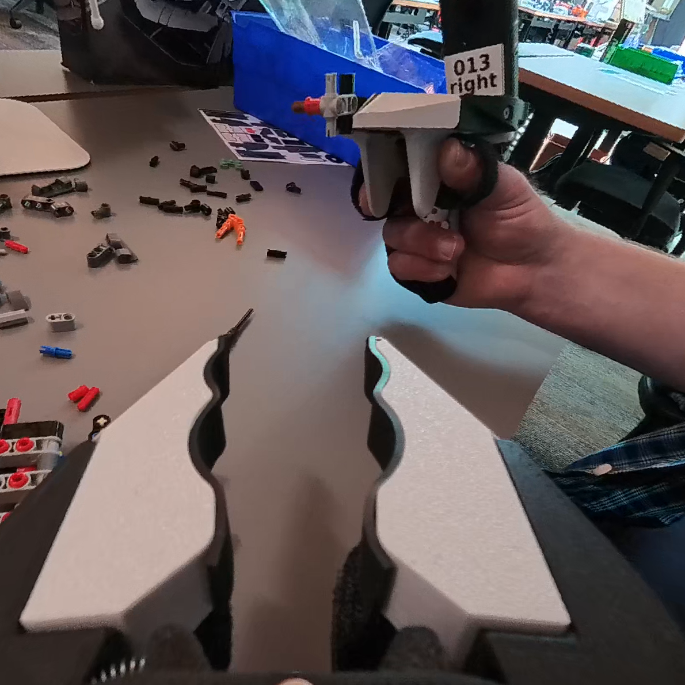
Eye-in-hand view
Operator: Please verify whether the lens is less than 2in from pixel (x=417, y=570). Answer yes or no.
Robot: No.
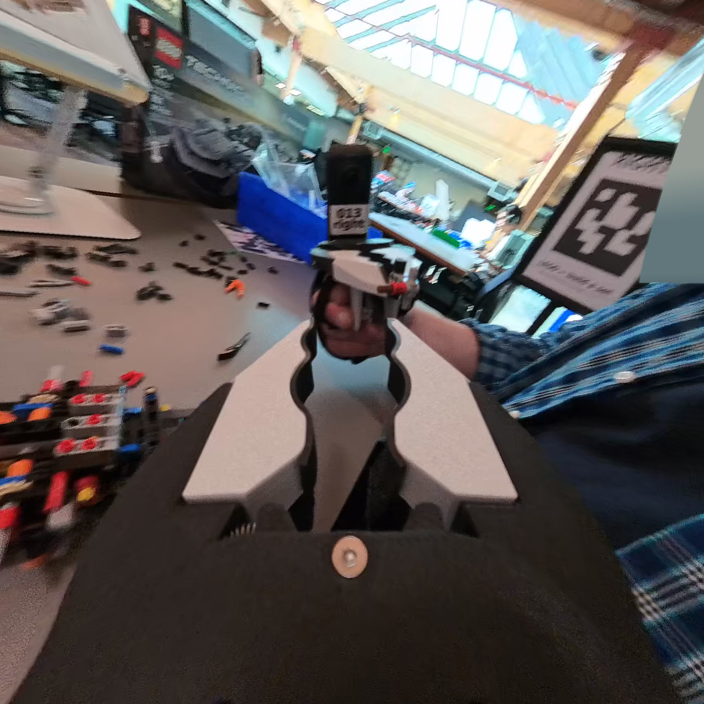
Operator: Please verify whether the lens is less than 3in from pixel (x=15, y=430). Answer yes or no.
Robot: No.
